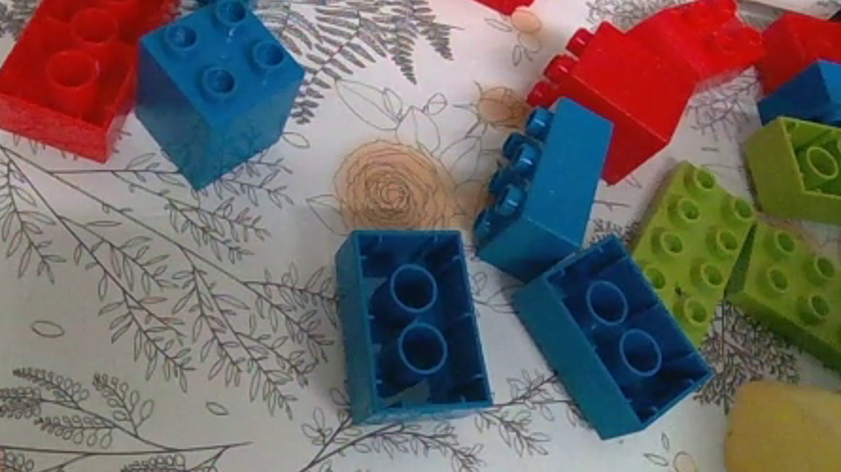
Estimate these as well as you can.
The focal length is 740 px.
A gripper closing on the blue brick @ [600, 323] needs an opening of about 0.047 meters.
